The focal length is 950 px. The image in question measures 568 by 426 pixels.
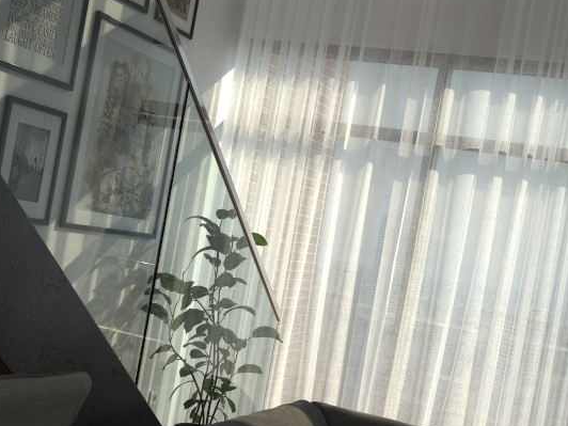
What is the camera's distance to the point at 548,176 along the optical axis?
15.7ft

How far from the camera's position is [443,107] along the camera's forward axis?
5134 mm

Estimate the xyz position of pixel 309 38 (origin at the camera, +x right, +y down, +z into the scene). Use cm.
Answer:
(14, -97, 529)

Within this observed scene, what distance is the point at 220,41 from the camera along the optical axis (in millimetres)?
5404

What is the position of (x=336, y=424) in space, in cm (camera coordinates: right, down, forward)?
(19, 77, 346)

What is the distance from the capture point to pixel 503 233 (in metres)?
4.82

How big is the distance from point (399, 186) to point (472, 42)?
0.85 metres

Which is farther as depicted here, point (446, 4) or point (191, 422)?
point (446, 4)

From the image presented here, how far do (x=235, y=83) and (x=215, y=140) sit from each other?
253 cm

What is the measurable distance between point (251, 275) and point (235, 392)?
43 centimetres

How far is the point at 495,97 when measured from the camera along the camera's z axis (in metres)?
4.91

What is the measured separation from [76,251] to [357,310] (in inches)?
115

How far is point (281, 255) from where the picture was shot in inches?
210

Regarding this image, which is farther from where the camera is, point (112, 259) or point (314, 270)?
point (314, 270)

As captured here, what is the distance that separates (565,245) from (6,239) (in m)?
3.49

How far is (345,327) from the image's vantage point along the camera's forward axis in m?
5.22

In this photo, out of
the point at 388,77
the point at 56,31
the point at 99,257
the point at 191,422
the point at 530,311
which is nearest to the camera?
the point at 56,31

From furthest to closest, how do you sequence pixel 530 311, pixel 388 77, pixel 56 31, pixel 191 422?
pixel 388 77 > pixel 530 311 > pixel 191 422 > pixel 56 31

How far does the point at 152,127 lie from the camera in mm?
2585

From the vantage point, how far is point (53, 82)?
7.05 feet

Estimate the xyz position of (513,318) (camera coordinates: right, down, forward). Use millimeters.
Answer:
(1142, 530, 4815)

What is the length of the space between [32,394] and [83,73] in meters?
0.79

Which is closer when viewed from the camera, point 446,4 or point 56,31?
point 56,31
